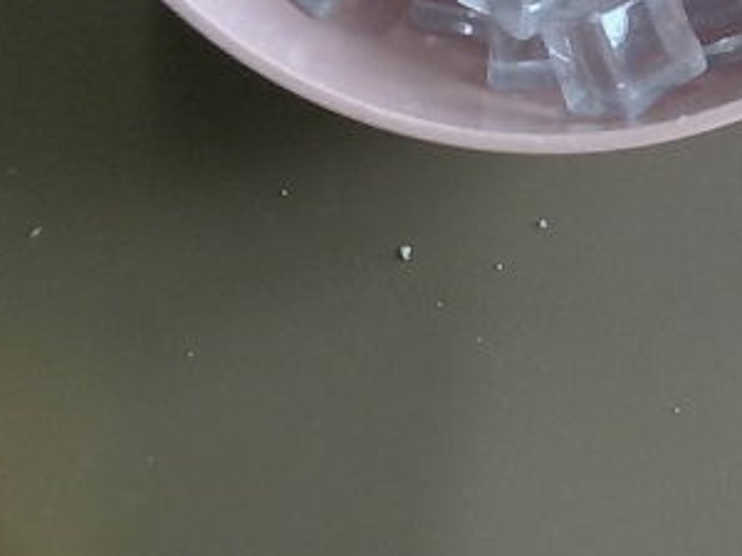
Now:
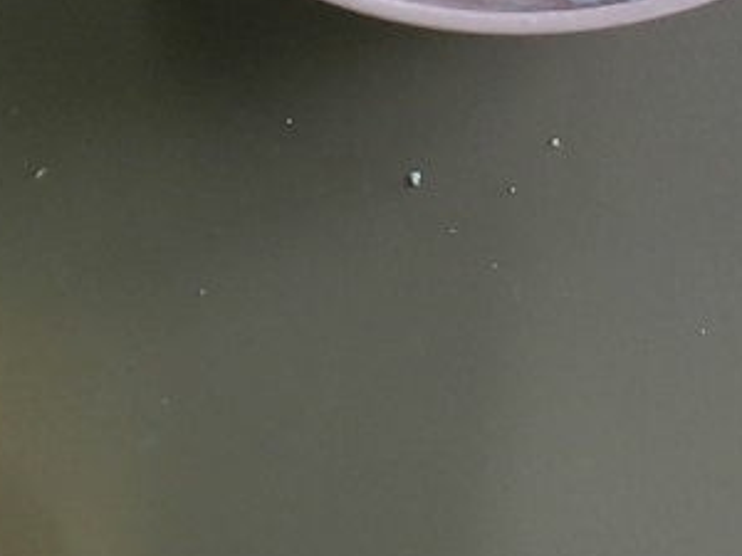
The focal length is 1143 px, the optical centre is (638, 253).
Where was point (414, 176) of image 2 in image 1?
[404, 250]
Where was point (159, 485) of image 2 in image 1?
[139, 541]
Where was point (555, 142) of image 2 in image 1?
[542, 223]
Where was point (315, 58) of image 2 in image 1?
[313, 133]
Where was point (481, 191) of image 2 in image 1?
[468, 267]
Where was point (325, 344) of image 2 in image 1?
[309, 410]
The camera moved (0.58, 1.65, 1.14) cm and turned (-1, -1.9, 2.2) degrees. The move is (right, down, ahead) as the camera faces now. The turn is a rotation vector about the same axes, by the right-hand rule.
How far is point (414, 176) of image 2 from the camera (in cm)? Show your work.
Same point in image 1: (404, 250)
Lens distortion: small
Corrected for the turn = (404, 250) rotated by (1, 1.9, -2.2) degrees = (443, 238)
Shift in y = 238 - 176 = 62 px
Pixels from centre = 238 - 253 = -15 px
Depth = (focal length * move down - pixels from centre * move ahead) / shift = (1143 * 1.65 - (-15) * 1.14) / 62 = (1885.95 - (-17.1)) / 62 = 1903.05 / 62 = 30.7 cm
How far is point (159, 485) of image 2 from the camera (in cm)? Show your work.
Same point in image 1: (139, 541)
Lens distortion: small
Corrected for the turn = (139, 541) rotated by (1, 1.9, -2.2) degrees = (196, 534)
Shift in y = 534 - 485 = 49 px
Pixels from centre = 534 - 253 = 281 px
Depth = (focal length * move down - pixels from centre * move ahead) / shift = (1143 * 1.65 - 281 * 1.14) / 49 = (1885.95 - 320.34) / 49 = 1565.61 / 49 = 32.0 cm
